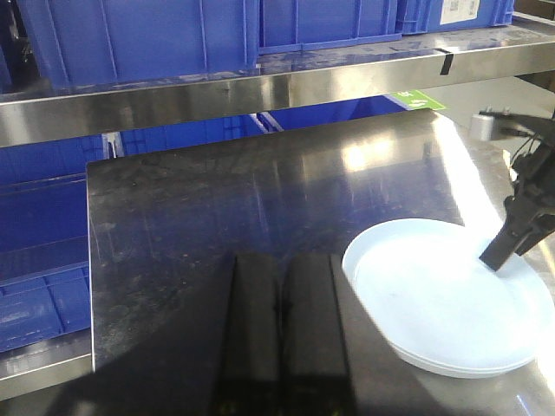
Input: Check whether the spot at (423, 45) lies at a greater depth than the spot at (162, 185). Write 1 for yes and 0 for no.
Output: 1
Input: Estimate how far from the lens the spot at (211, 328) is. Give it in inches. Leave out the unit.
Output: 3.1
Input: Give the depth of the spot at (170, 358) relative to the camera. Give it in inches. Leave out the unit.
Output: 2.8
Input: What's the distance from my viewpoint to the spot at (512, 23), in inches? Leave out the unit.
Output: 36.8
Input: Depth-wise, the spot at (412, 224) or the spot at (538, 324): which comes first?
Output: spot at (538, 324)
